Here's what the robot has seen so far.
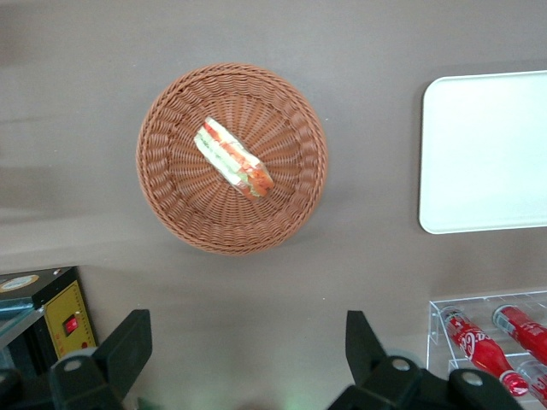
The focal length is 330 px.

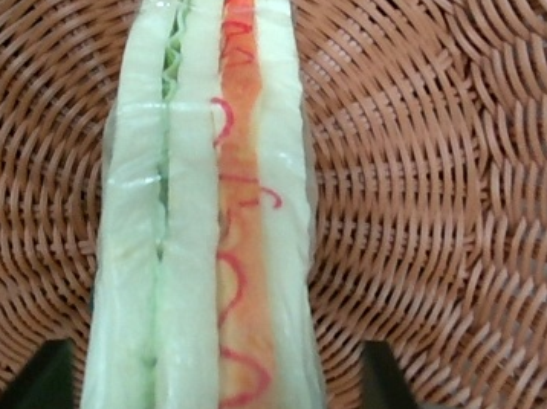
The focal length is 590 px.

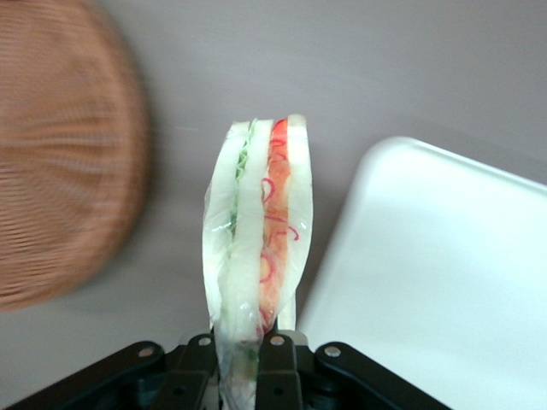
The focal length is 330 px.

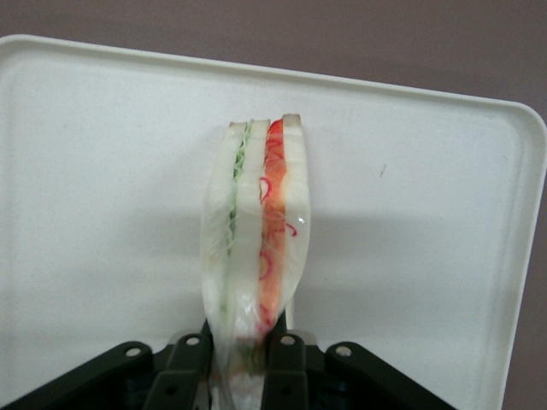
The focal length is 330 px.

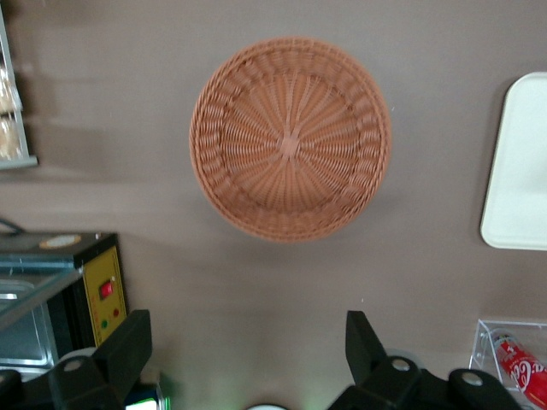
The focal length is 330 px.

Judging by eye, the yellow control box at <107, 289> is 0.57 m from the camera.
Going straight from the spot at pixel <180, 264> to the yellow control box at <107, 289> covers 0.13 m.
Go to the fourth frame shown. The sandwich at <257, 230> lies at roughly 0.14 m from the camera.
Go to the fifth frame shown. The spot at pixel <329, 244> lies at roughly 0.57 m from the camera.
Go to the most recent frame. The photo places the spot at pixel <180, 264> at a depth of 0.61 m.
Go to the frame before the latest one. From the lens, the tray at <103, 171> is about 0.21 m away.
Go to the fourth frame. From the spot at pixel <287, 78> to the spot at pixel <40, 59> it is 0.15 m.
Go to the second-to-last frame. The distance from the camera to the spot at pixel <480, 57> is 0.23 m.
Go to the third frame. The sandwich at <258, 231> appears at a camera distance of 0.14 m.
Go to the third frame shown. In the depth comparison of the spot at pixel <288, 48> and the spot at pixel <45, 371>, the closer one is the spot at pixel <288, 48>.
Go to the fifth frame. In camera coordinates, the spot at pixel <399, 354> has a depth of 0.61 m.
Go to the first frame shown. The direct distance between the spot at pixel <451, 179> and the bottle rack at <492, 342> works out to 0.28 m.
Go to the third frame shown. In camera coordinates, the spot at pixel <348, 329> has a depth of 0.32 m.
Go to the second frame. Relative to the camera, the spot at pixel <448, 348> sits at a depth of 0.23 m.
